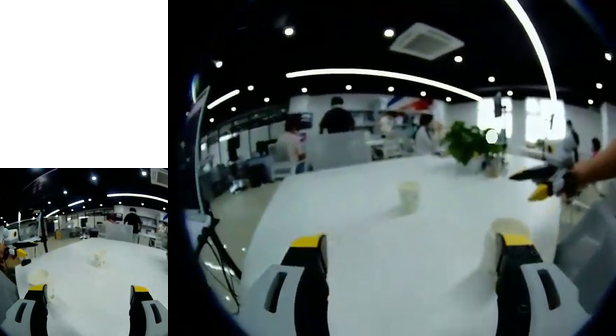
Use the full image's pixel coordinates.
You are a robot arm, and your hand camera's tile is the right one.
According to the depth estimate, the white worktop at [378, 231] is 35.6 centimeters from the camera.
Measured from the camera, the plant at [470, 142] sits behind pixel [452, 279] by 51.8 centimeters.
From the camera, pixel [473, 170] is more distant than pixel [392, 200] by 30.9 centimeters.
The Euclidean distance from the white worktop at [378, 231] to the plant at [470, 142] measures 63.1 centimeters.
